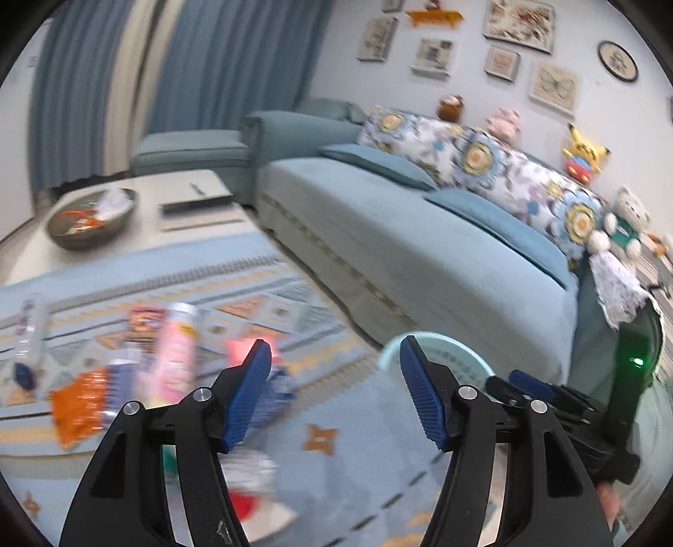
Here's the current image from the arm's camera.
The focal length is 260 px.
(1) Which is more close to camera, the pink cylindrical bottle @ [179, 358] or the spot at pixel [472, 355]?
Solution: the pink cylindrical bottle @ [179, 358]
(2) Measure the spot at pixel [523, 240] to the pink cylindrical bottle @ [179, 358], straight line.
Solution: 102.8 centimetres
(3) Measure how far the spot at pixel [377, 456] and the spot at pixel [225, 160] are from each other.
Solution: 149.2 centimetres
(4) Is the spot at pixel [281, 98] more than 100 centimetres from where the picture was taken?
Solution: yes
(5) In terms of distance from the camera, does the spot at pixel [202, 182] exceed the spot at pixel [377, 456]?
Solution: yes
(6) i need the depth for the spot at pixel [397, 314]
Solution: 77.4 centimetres
